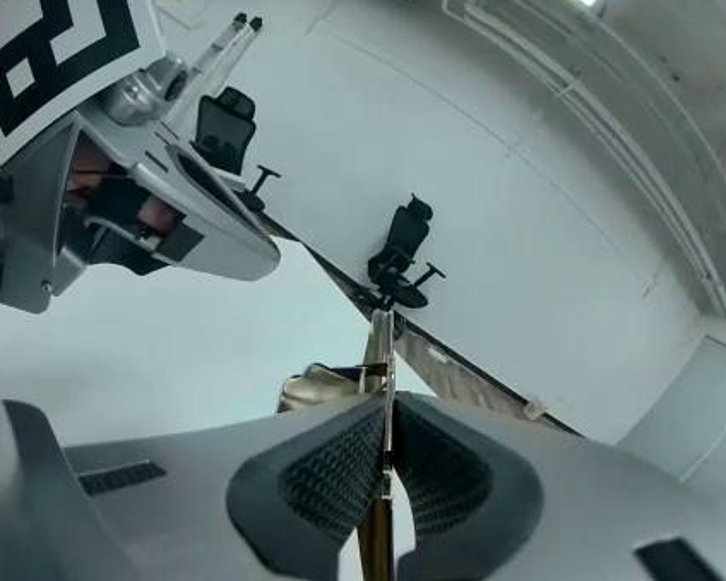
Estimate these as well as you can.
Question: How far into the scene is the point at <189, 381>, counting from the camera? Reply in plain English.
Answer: I'd estimate 0.9ft.

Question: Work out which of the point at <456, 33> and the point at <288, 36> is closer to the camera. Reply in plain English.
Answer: It looks like the point at <456, 33> is nearer.

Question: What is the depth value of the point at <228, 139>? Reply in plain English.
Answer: Somewhere near 5.5ft.

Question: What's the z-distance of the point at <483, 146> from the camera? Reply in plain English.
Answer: Close to 6.6ft.

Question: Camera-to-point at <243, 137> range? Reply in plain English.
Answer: Roughly 5.8ft.

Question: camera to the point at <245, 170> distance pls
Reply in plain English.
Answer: That's 8.4ft.

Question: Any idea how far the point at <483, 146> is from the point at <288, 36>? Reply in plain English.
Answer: Straight line: 8.0ft.

